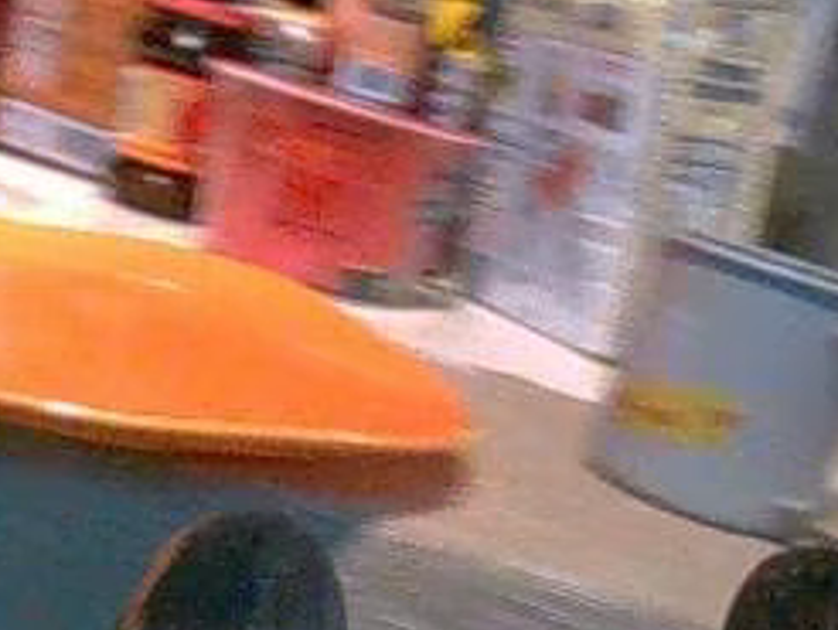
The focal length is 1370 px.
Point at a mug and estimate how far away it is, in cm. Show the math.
Pixel: (751, 349)
Opposite edges: (727, 525), (813, 267)
Size in the image = √((813 - 727)² + (525 - 267)²) = 272 px
Real size ≈ 7.9 cm
Depth = focal length × real size / size in the image = 1370 × 7.9 / 272 = 39.8 cm
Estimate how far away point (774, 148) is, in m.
0.641
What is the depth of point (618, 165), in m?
0.628
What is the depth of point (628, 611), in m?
0.327
